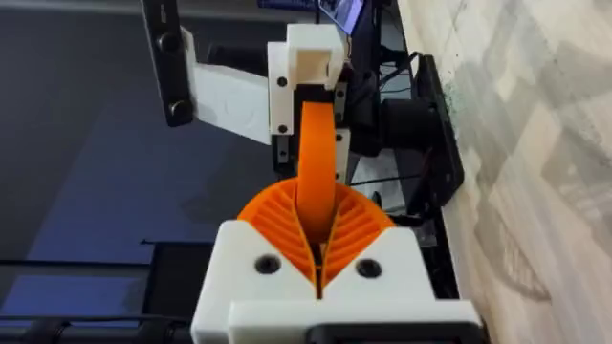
> Find the difference in distance from the camera, point column 35, row 259 versus point column 394, row 130. Answer in cm. Digits only.
169.5
> Point column 245, row 104 closer than point column 547, row 96?
No
> Where along the depth axis is point column 164, row 183, counting from the camera? Answer in cm. Digits only.
231.7
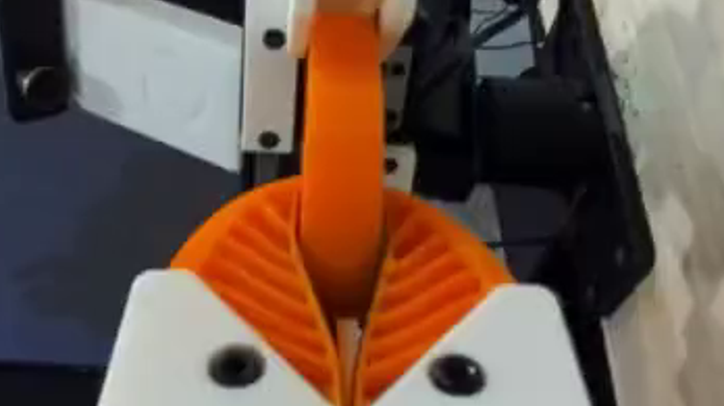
> Find the difference in distance from the camera, point column 61, row 396 versus point column 621, row 69. Answer in cm. Digits only.
135.5
> Where along the depth axis is point column 691, row 19, counting from the camera? Answer in cm. Digits only.
34.8
